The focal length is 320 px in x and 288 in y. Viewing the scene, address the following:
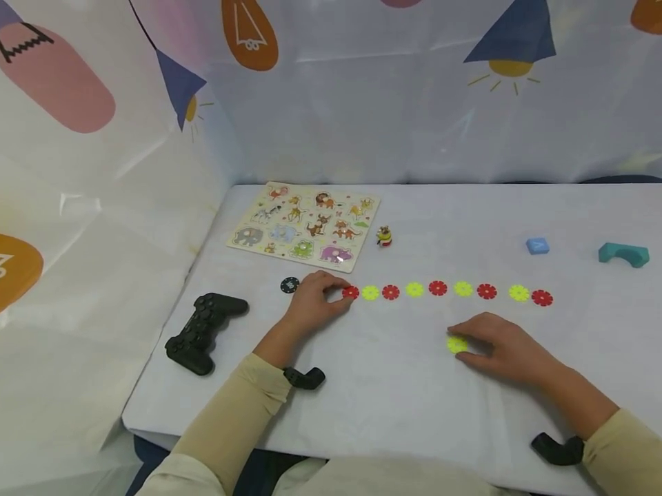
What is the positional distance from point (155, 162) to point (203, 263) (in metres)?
0.260

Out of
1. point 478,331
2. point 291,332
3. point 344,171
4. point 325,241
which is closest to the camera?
point 478,331

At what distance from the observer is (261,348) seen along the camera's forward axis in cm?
49.7

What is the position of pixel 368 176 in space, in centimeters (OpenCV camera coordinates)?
(9.0, -18.9, 74.7)

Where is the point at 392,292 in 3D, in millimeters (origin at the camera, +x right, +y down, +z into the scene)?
(115, 92, 584)

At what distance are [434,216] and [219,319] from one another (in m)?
0.483

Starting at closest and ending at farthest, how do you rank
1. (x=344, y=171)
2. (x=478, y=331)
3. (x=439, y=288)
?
1. (x=478, y=331)
2. (x=439, y=288)
3. (x=344, y=171)

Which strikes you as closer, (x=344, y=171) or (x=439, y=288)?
(x=439, y=288)

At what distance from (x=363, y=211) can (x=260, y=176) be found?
29.7 cm

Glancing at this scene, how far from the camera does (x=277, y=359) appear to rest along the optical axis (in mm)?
488

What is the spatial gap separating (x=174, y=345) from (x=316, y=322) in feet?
0.813

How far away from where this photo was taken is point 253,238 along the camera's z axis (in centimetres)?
71.3

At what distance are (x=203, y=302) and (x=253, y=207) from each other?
28.8 centimetres

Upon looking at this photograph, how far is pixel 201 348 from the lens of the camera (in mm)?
550

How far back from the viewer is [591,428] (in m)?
0.357

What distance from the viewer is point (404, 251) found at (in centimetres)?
62.9

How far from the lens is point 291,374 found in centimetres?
48.1

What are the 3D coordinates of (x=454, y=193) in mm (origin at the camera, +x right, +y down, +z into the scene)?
(278, -136, 700)

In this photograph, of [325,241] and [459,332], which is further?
[325,241]

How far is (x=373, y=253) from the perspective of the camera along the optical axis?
25.16 inches

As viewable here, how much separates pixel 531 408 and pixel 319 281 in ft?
1.248

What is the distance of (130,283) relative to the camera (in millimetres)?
515

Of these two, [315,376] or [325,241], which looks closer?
[315,376]
